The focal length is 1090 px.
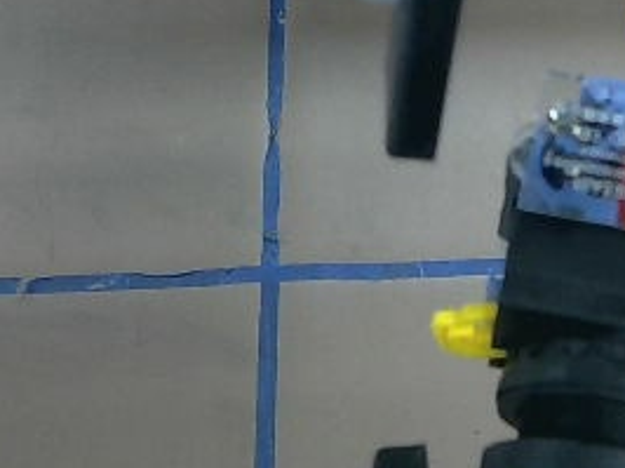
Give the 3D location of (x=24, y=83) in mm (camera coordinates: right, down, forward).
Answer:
(-174, -93, 690)

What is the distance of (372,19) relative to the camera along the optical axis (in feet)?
2.298

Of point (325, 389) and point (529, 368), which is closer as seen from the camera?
point (529, 368)

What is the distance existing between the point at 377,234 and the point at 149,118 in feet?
0.517

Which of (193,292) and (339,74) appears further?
(339,74)

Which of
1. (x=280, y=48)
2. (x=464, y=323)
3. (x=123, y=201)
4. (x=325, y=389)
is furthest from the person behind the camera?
(x=280, y=48)

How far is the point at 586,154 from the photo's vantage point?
162mm

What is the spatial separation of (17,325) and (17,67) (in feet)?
0.558

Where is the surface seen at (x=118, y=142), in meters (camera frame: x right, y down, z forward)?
(-0.114, -0.055, 0.669)

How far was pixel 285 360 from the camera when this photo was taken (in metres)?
0.603

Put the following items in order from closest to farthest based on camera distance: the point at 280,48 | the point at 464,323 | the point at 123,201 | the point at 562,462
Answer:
the point at 562,462 → the point at 464,323 → the point at 123,201 → the point at 280,48

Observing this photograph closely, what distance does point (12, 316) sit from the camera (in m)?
0.623

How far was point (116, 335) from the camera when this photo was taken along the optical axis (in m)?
0.615

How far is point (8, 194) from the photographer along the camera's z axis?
0.657 m

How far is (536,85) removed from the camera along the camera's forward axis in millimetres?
672

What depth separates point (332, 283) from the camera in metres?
0.621

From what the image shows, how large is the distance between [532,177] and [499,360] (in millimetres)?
31

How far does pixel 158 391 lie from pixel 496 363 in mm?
443

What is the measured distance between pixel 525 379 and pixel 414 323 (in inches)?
17.75

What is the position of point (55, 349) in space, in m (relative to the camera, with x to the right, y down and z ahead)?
(-0.134, 0.059, 0.614)

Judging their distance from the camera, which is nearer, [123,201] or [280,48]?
[123,201]

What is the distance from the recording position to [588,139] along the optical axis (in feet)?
0.534

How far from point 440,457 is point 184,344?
0.492 ft
